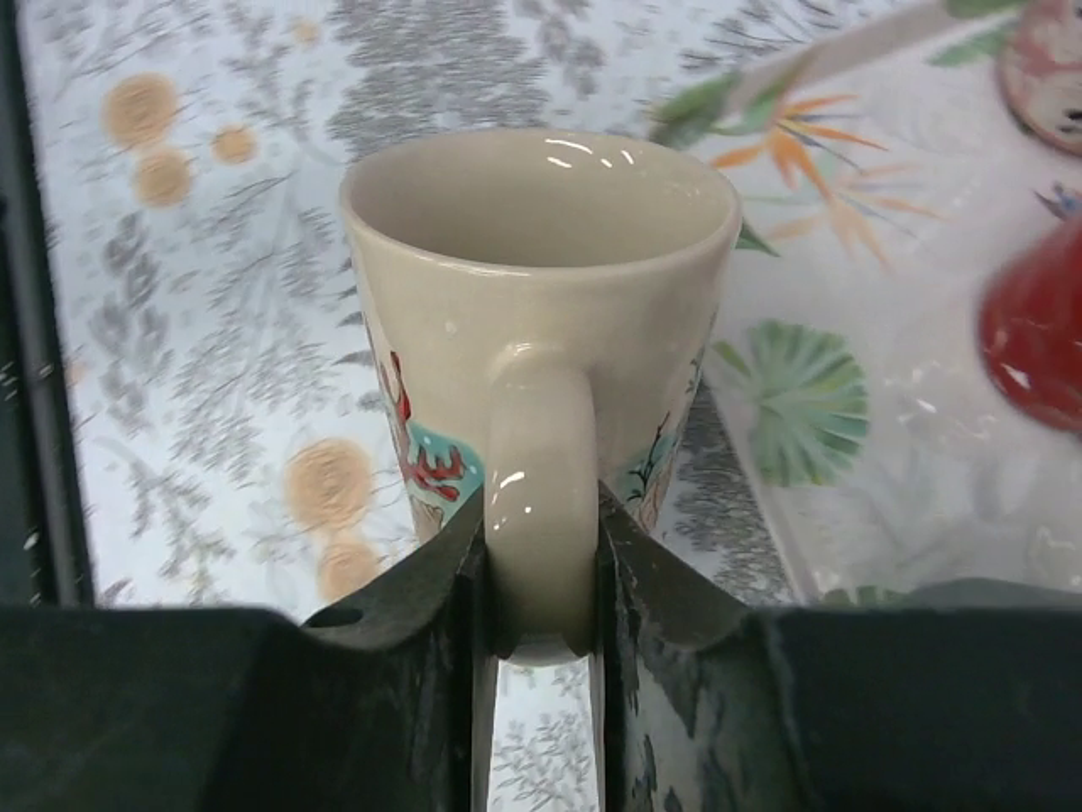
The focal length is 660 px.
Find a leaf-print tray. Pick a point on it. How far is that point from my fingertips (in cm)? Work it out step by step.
Where the fingertips would meet: pixel (539, 499), depth ≈ 14.9 cm
Leaf-print tray: pixel (885, 170), depth ≈ 28.9 cm
Ahead = object depth − fingertip depth = 28.9 − 14.9 = 14.0 cm
Right of the fingertips ≈ 15.0 cm
Down from the fingertips ≈ -12.6 cm
Straight-line distance = √(ahead² + right² + down²) = √(14.0² + 15.0² + (-12.6)²) = 24.1 cm
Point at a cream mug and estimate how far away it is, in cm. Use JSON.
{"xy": [509, 296], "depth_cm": 12.0}
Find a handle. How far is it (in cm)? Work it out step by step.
Pixel: (543, 432)
Edge pixels: (541, 357), (541, 663)
Size in the image = 663 − 357 = 306 px
Physical size ≈ 5.4 cm
Distance = focal length × physical size / size in the image = 660 × 5.4 / 306 = 11.6 cm
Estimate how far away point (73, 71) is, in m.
0.336
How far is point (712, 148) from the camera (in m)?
0.298
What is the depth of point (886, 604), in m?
0.261
